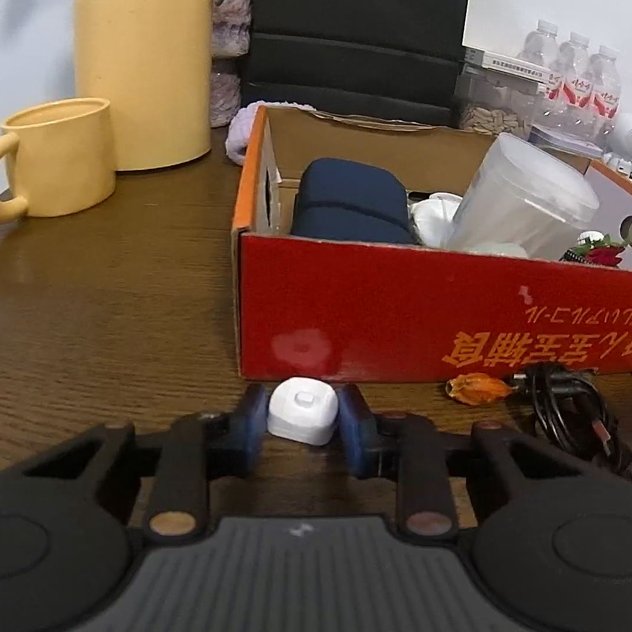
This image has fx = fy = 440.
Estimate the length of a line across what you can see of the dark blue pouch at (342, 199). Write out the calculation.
Physical size ≈ 6.9 cm
Endpoints: (296, 196), (408, 205)
Apparent size = √((408 - 296)² + (205 - 196)²) = 112 px
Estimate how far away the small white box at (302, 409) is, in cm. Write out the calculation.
Physical size ≈ 2.4 cm
Endpoints: (296, 441), (310, 378)
Apparent size = √((310 - 296)² + (441 - 378)²) = 65 px
Distance from the camera = focal length × physical size / apparent size = 440 × 2.4 / 65 = 16.2 cm
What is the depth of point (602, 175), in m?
0.332
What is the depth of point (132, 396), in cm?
17.0
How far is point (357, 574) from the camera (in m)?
0.049
